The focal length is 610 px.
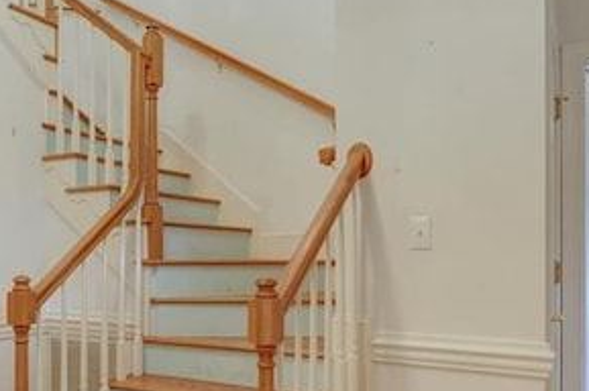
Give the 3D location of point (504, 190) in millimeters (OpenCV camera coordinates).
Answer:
(689, -8, 2098)

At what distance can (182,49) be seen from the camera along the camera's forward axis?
3976 mm

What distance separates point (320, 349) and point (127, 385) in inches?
31.8

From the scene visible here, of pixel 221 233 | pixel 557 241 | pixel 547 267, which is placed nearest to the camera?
pixel 547 267

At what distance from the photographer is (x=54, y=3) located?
3.29 meters

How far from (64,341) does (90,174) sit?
109cm

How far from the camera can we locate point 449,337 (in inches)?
83.5

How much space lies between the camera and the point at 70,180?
120 inches

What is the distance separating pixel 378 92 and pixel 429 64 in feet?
0.67

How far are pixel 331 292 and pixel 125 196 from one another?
100 cm

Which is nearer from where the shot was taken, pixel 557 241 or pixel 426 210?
pixel 426 210

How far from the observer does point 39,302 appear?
2.12 m

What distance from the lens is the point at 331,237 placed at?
2286 millimetres

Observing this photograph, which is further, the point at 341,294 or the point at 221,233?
the point at 221,233

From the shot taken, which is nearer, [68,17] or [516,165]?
[516,165]

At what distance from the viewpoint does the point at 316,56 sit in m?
3.61

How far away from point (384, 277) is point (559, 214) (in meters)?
1.06

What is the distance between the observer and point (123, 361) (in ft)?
8.28

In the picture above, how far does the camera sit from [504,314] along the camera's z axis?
2.07 m

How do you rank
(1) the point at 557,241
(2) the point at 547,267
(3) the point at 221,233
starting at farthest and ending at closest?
(3) the point at 221,233, (1) the point at 557,241, (2) the point at 547,267

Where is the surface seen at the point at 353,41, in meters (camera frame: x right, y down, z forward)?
(0.21, -0.58, 2.39)

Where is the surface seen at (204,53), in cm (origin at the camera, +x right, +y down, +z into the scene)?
(-58, -88, 388)

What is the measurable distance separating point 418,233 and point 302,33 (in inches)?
73.2
